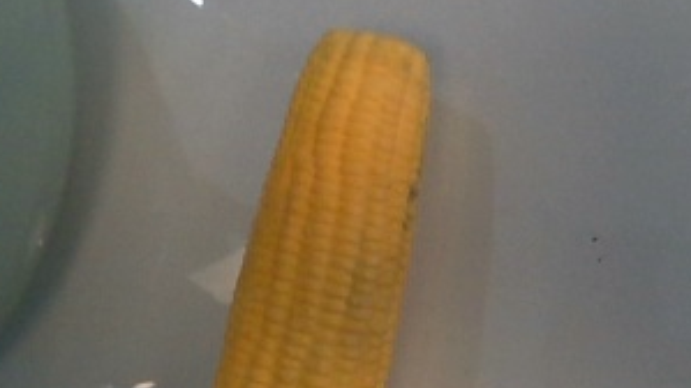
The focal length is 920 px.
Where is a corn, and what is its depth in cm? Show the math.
Pixel: (320, 287)
Edges: (238, 276), (404, 308)
Size in the image = sqrt((404 - 238)^2 + (308 - 276)^2) = 169 px
Physical size: about 4.8 cm
Distance from the camera = focal length * physical size / size in the image = 920 * 4.8 / 169 = 26.1 cm
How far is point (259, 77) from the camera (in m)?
0.323
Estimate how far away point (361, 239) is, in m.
0.257
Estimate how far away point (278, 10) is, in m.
0.323
